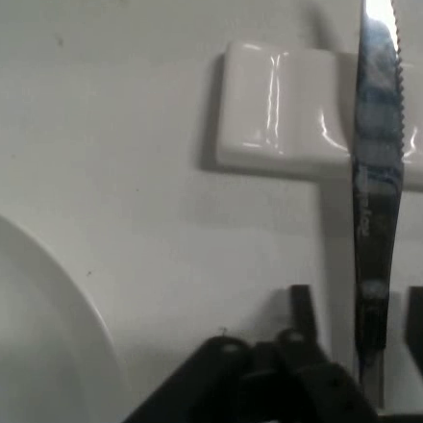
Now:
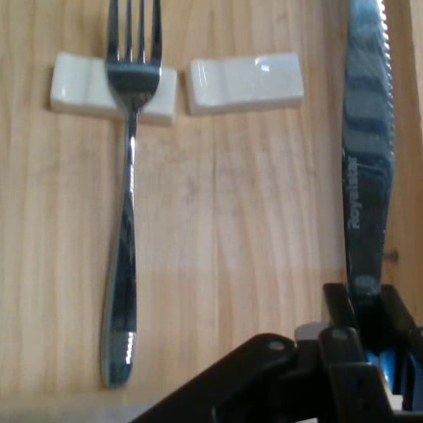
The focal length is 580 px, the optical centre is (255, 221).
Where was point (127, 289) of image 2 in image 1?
out of view
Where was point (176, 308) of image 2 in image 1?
out of view
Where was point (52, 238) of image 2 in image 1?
out of view
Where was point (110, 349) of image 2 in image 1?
out of view
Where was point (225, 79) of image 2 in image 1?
out of view
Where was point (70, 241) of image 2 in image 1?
out of view
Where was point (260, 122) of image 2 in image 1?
out of view
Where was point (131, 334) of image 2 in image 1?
out of view
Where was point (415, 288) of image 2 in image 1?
out of view
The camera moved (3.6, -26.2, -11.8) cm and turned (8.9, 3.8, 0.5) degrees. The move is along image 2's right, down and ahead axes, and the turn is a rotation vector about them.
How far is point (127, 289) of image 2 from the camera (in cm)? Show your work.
Match in image 1: out of view, so can't triangulate
Depth ≈ 34.3 cm
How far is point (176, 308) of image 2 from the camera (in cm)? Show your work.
Match in image 1: out of view, so can't triangulate
Depth ≈ 35.2 cm
